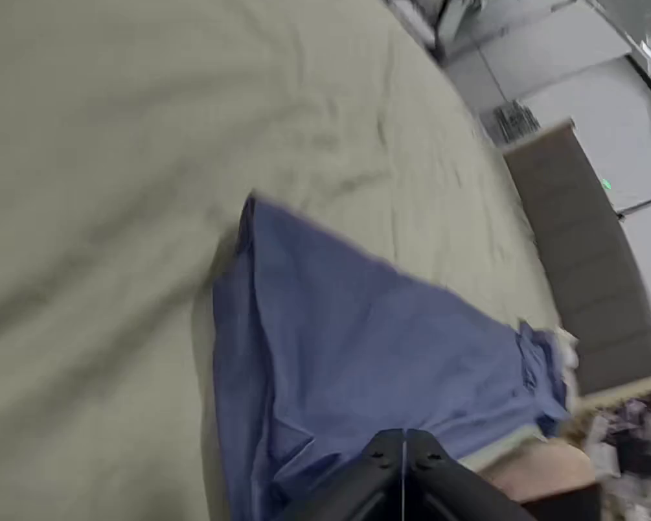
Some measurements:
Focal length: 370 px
camera to the spot at pixel [276, 176] distance pls 24.6 centimetres
camera to the spot at pixel [539, 225] distance pls 128.5 centimetres
camera to the spot at pixel [644, 18] distance pls 511.9 centimetres
